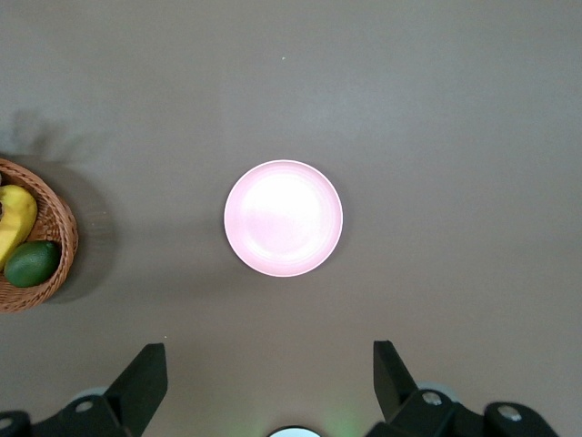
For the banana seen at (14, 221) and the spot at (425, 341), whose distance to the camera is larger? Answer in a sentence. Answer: Between the banana seen at (14, 221) and the spot at (425, 341), the object deeper in the scene is the spot at (425, 341).
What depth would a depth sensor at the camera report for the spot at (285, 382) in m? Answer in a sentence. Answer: The spot at (285, 382) has a depth from the camera of 0.658 m.
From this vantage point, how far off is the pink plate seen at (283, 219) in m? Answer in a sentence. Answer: Along the camera's viewing axis, the pink plate seen at (283, 219) is 0.600 m out.
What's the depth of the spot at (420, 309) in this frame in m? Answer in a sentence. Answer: The spot at (420, 309) has a depth from the camera of 0.641 m.
